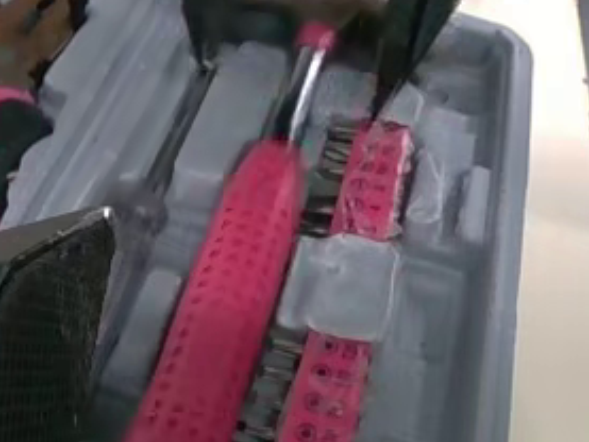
Measured from the camera, the spot at 285,58 is 0.27 meters away.
The scene depth at the open grey tool case located at 477,364 is 0.21 meters.
The pink-handled hammer located at 213,355 appears at a camera distance of 0.19 meters.
Relative to the camera, the spot at 564,387 sits at a depth of 0.22 meters.
From the viewpoint of this photo, the spot at 303,215 is 0.23 meters away.
From where the picture was taken, the spot at 245,364 is about 0.19 meters away.
The depth of the spot at 258,383 is 0.20 meters.
The distance from the camera to the spot at 234,364 comes out to 0.19 meters.
